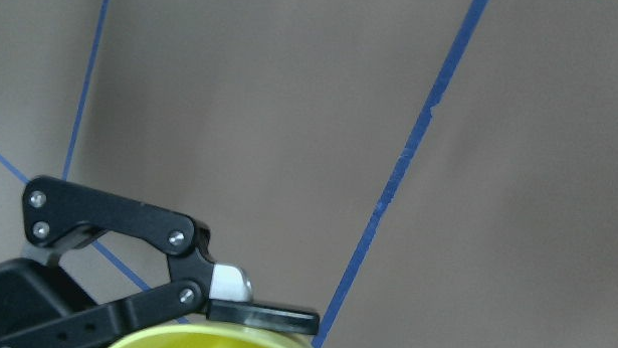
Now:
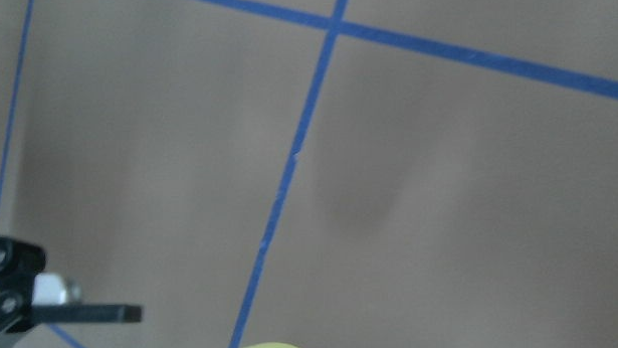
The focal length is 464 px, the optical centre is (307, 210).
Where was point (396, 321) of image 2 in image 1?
[538, 306]
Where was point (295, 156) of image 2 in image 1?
[431, 109]
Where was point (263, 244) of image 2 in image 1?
[379, 207]
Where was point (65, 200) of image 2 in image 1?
[150, 143]
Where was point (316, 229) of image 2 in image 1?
[447, 195]
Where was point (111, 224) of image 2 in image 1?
[199, 172]
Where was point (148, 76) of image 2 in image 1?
[257, 11]
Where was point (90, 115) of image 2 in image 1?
[186, 51]
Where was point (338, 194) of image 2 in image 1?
[481, 156]
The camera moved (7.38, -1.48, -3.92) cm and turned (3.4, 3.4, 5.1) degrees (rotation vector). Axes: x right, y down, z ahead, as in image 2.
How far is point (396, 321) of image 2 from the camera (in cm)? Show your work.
Match in image 1: (538, 306)
Lens distortion: small
Without the rotation = (538, 306) rotated by (-3.4, -3.4, -5.1) degrees = (516, 312)
Disparity in x = 516 − 396 = 120 px
Pixels from centre = 516 − 307 = 209 px
Depth = (focal length × move right − pixels from centre × move ahead) ÷ disparity = (464 × 7.38 − 209 × (-3.92)) ÷ 120 = (3424.32 − (-819.28)) ÷ 120 = 4243.6 ÷ 120 = 35.4 cm
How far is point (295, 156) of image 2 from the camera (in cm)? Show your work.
Match in image 1: (431, 109)
Lens distortion: small
Without the rotation = (431, 109) rotated by (-3.4, -3.4, -5.1) degrees = (393, 130)
Disparity in x = 393 − 295 = 98 px
Pixels from centre = 393 − 307 = 86 px
Depth = (focal length × move right − pixels from centre × move ahead) ÷ disparity = (464 × 7.38 − 86 × (-3.92)) ÷ 98 = (3424.32 − (-337.12)) ÷ 98 = 3761.44 ÷ 98 = 38.4 cm
